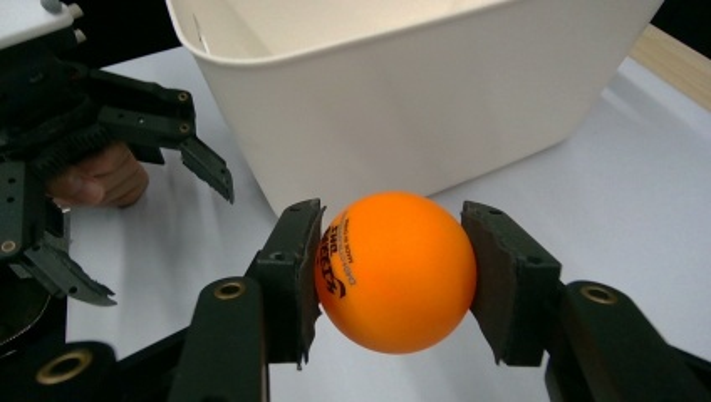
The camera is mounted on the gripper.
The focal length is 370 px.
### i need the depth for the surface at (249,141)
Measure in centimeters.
16.8 centimeters

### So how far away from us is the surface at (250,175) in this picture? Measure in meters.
0.291 meters

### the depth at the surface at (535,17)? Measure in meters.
0.156 meters

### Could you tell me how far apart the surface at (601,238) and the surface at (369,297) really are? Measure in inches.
9.2 inches

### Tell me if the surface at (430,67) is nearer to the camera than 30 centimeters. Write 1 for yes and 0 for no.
1

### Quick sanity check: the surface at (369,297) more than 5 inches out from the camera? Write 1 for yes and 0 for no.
0

